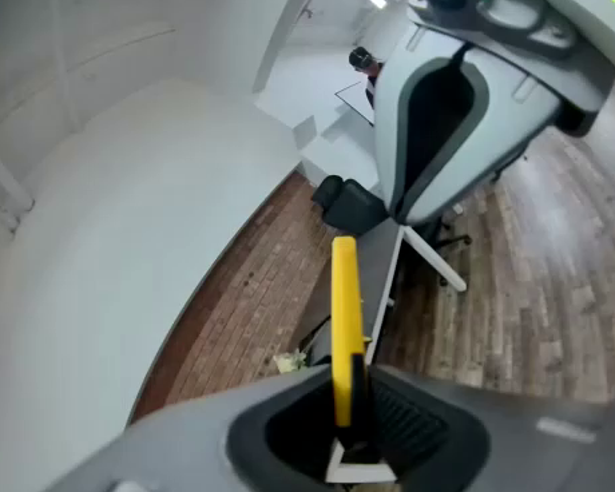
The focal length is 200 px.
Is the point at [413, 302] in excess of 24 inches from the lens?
yes

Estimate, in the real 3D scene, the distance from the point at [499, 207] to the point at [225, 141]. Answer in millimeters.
A straight line from the point at [499, 207] to the point at [225, 141] would be 2220 millimeters long.

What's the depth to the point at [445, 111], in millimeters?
The camera sees the point at [445, 111] at a depth of 98 millimeters.

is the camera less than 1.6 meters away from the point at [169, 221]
yes

